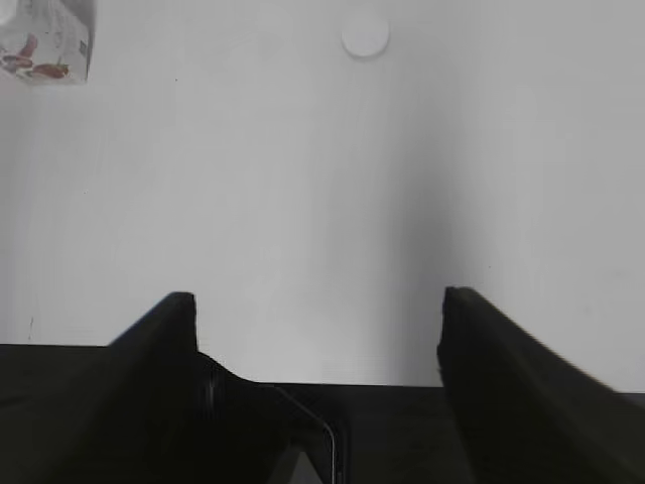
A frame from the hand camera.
What is the depth value of the cap? Tell me briefly. -> Roughly 40.4 centimetres.
To center the bottle on the gripper's axis, what sideways and vertical motion is required? Answer in a sentence. -> Move 19.8 centimetres to the left and 4.3 centimetres up to align with the bottle.
alignment move for the cap? Tell me briefly. -> About 4.4 centimetres to the right and 4.4 centimetres up.
From where this photo was taken, how far away is the bottle? Tell me briefly. -> 37.1 centimetres from the camera.
